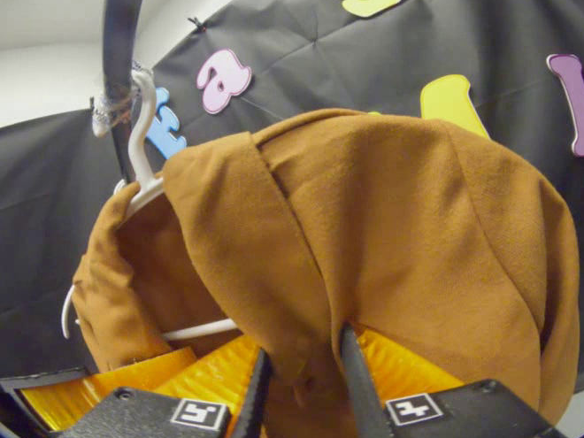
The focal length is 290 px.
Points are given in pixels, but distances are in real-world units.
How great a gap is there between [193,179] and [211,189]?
1.1cm

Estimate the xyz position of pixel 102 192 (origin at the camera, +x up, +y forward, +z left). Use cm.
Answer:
(10.6, 86.0, 68.5)

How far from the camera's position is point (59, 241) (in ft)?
2.490

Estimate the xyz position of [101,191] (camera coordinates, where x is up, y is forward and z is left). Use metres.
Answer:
(0.109, 0.857, 0.688)

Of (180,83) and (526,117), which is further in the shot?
(180,83)

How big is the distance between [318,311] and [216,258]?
0.173 ft

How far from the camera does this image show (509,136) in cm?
47.1

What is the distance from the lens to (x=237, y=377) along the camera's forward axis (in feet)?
0.298

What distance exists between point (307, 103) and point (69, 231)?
35.71 inches

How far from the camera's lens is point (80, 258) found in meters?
0.782

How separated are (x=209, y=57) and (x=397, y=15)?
1.955 ft

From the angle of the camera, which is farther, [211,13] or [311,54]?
[211,13]

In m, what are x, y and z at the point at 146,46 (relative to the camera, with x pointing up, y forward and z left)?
(1.359, 1.441, 1.028)

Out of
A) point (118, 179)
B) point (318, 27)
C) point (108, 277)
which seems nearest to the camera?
point (108, 277)

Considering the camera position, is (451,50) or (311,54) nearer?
(451,50)

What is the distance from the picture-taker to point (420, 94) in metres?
0.545

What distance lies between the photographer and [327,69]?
0.627 m

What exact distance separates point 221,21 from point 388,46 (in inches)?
22.50

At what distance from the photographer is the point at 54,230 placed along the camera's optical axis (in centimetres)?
74.8

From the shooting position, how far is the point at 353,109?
0.624 m

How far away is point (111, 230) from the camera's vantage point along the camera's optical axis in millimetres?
133

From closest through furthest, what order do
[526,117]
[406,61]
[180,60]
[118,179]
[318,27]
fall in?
[526,117], [406,61], [318,27], [180,60], [118,179]

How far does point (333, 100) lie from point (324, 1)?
0.371m
